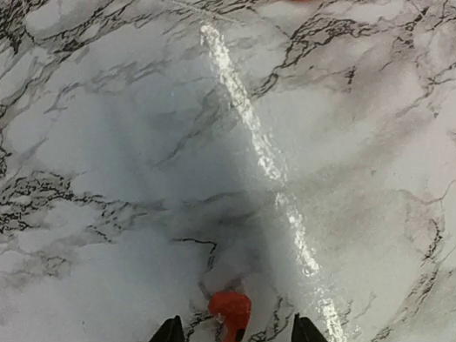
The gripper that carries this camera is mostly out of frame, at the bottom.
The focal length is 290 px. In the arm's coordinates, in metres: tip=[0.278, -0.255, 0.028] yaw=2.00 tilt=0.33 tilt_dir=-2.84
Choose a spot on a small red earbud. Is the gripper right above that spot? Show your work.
Small red earbud: pixel (231, 309)
Spot straight below the gripper: (236, 320)
Offset right in the picture ≈ -0.002 m
Offset up in the picture ≈ 0.004 m
Picture right, in the arm's axes = (cos(yaw), sin(yaw)) = (cos(2.00), sin(2.00)) = (-0.416, 0.909)
Picture up, in the arm's axes = (-sin(yaw), cos(yaw)) = (-0.909, -0.416)
Move = offset right × picture right + offset up × picture up = -0.002 × (-0.416, 0.909) + 0.004 × (-0.909, -0.416) = (-0.003, -0.003) m
Goal = tip + move = (0.278, -0.255) + (-0.003, -0.003) = (0.275, -0.258) m
Distance to move = √((-0.003)² + (-0.003)²) = 0.004 m
Lined up (within 0.02 m)? 0.004 < 0.02, so yes
